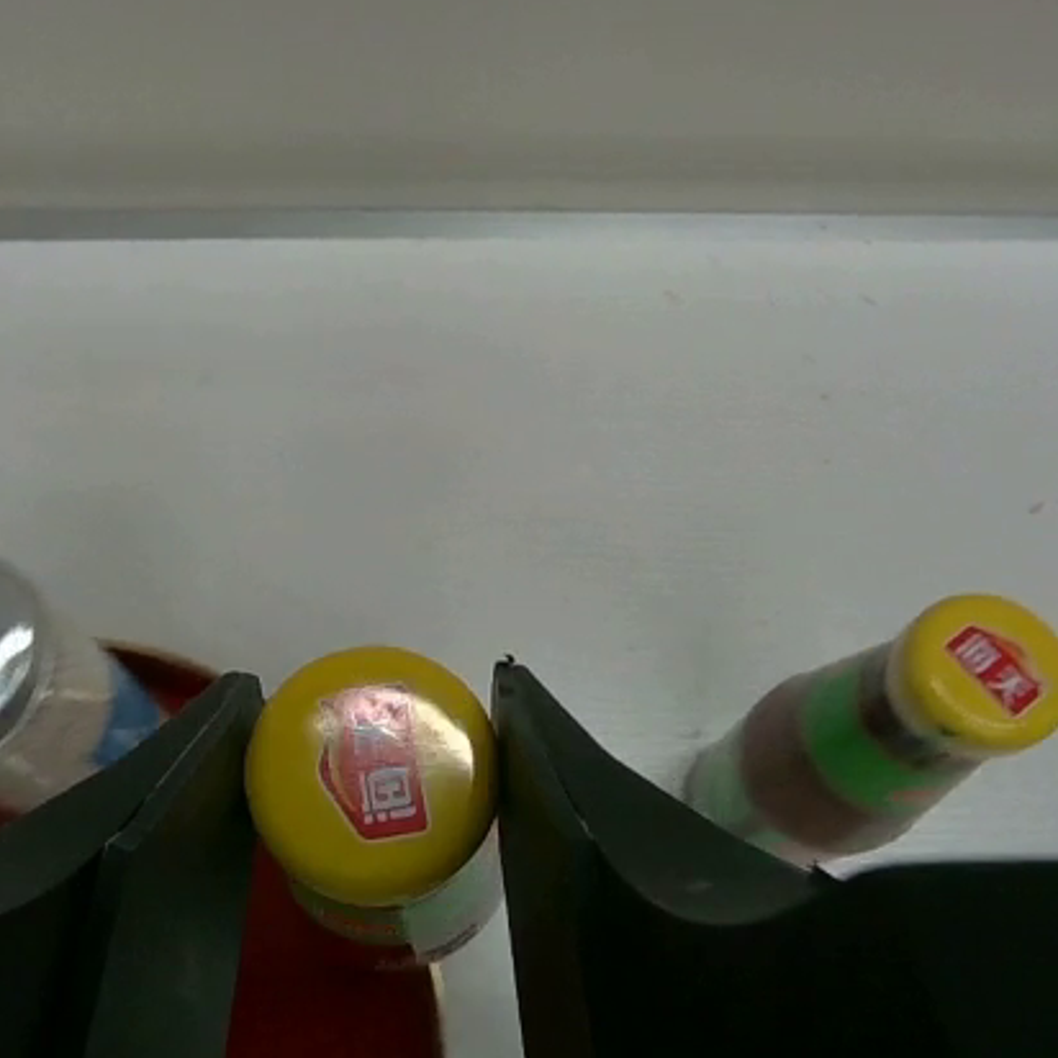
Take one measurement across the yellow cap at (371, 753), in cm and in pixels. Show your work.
Real size ≈ 3.2 cm
Opposite edges: (371, 648), (371, 905)
Apparent size = 905 − 648 = 257 px
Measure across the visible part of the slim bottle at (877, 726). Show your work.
Real size ≈ 4.1 cm
Opposite edges: (835, 663), (932, 808)
Apparent size = √((932 − 835)² + (808 − 663)²) = 174 px
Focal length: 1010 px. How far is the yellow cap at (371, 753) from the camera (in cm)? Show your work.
Depth = focal length × real size ÷ apparent size = 1010 × 3.2 ÷ 257 = 12.6 cm
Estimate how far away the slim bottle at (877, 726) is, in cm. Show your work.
Depth = focal length × real size ÷ apparent size = 1010 × 4.1 ÷ 174 = 23.8 cm
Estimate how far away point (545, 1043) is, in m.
0.09
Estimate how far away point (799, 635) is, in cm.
40.1
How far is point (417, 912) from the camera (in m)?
0.14
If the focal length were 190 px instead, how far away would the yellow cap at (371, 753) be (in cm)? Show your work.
Depth = focal length × real size ÷ apparent size = 190 × 3.2 ÷ 257 = 2.4 cm
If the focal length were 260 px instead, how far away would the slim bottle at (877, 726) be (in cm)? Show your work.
Depth = focal length × real size ÷ apparent size = 260 × 4.1 ÷ 174 = 6.1 cm
